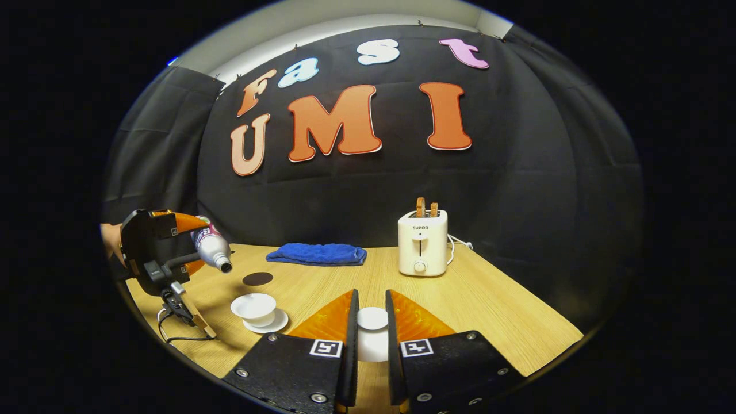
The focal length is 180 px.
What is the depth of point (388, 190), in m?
0.638
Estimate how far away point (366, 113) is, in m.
0.575
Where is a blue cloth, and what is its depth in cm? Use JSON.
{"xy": [317, 254], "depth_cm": 61.0}
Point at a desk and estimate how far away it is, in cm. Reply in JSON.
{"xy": [488, 310], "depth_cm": 22.8}
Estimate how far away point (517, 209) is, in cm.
52.5
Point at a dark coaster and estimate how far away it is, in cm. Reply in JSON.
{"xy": [257, 279], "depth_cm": 44.7}
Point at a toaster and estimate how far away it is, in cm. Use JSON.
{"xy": [424, 242], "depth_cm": 40.4}
